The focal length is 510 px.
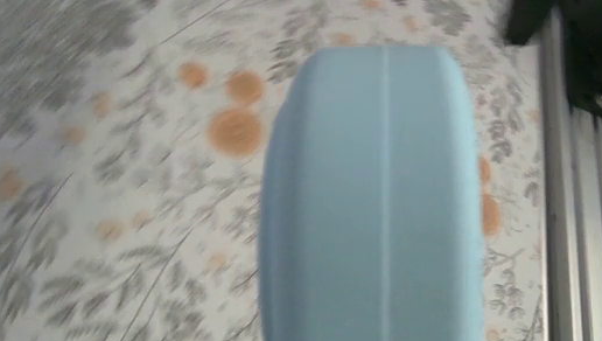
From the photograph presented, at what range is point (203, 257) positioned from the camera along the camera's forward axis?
33.3 centimetres

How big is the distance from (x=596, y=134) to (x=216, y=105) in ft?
1.221

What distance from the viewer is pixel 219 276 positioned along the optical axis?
0.331 metres

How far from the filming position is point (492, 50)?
0.487m

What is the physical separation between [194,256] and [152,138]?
8.7 cm

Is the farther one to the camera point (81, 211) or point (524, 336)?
point (524, 336)

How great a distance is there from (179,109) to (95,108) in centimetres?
5.4

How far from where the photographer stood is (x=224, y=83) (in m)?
0.390

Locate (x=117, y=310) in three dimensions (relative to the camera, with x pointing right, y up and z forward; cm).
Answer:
(-10.4, -7.9, 30.9)

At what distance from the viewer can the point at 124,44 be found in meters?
0.382

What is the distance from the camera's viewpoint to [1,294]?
0.981ft

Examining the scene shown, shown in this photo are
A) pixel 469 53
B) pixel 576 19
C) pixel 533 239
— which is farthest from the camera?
pixel 576 19

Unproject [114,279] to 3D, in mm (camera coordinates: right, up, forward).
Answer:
(-108, -63, 316)

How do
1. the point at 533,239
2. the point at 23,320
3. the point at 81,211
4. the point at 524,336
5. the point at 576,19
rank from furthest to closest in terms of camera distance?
the point at 576,19 → the point at 533,239 → the point at 524,336 → the point at 81,211 → the point at 23,320

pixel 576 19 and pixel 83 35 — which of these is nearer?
pixel 83 35

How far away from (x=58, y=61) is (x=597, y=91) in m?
0.488

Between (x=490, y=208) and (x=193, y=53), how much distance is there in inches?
10.56

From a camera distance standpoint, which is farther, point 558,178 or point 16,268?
point 558,178

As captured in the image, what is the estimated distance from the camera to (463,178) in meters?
0.064

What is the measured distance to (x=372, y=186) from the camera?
0.064 metres

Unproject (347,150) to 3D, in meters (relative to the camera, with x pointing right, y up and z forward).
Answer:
(0.006, 0.003, 0.066)

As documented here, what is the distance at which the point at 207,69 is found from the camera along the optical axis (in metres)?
0.391

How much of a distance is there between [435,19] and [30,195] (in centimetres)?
37.2
